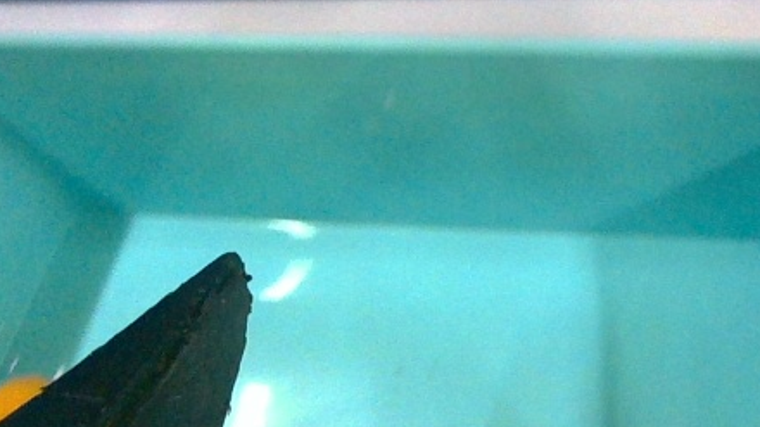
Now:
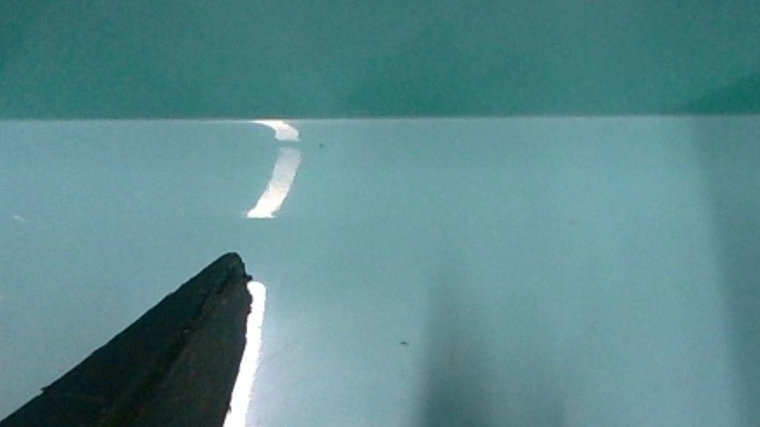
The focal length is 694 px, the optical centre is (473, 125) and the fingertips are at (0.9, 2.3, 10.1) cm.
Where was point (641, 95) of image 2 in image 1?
[559, 222]
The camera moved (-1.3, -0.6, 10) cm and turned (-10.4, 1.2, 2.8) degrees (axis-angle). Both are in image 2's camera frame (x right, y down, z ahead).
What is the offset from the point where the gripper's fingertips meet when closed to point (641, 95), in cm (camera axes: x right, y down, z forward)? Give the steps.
In image 1: (559, 222)
Lens distortion: small
With the camera's turn undone = (559, 222) rotated by (10.4, -1.2, -2.8) degrees = (545, 91)
Shift in x = 545 − 641 = -96 px
Pixels from centre = 545 − 473 = 72 px
Depth = (focal length × move right − pixels from centre × move ahead) ÷ shift = (694 × (-1.3) − 72 × 10) ÷ (-96) = (-902.2 − 720) ÷ (-96) = -1622.2 ÷ (-96) = 16.9 cm
Right of the camera = (x − centre x) × depth ÷ focal length = (641 − 473) × 16.9 ÷ 694 = 4.1 cm
Down from the camera = (y − centre y) × depth ÷ focal length = (95 − 125) × 16.9 ÷ 694 = -0.7 cm
From the fingertips = (right, down, depth) − fingertips = (4.1, -0.7, 16.9) − (0.9, 2.3, 10.1) = (3.2, -3.0, 6.8) cm
Would closing now pinch that exact spot? no
